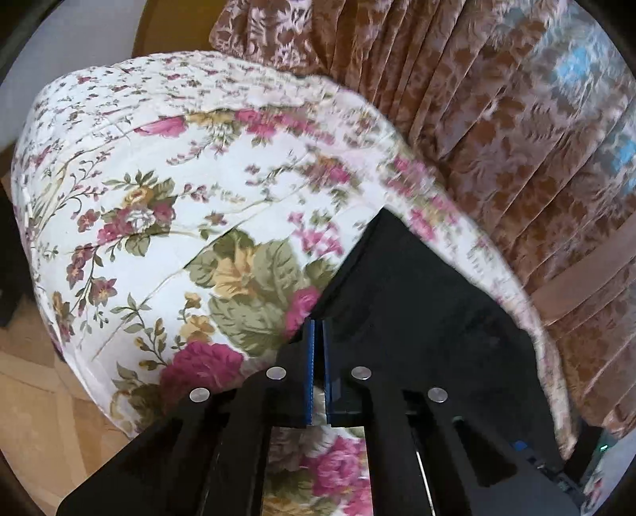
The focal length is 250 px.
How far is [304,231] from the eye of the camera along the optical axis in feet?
0.70

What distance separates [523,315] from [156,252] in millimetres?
625

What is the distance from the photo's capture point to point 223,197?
0.595ft

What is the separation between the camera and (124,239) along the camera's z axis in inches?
4.80

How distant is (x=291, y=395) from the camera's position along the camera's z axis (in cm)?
7.2

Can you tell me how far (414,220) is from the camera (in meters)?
0.33

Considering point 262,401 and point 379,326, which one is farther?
point 379,326

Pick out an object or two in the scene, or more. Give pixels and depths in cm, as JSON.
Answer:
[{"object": "dark sheet", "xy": [417, 302], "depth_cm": 21.5}]

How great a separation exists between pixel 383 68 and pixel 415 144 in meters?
0.18

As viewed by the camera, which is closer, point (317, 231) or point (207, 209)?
point (207, 209)

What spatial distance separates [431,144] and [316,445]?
53.9 cm

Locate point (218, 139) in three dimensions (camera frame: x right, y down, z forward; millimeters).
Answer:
(-104, -131, 215)

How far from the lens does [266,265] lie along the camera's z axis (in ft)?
0.57

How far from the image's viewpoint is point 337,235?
0.24 m

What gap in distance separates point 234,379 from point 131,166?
0.18 m

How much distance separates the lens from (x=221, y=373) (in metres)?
0.12

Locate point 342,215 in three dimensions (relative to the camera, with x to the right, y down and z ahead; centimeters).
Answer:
(2.6, -5.3, 25.7)

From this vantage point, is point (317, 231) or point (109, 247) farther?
point (317, 231)
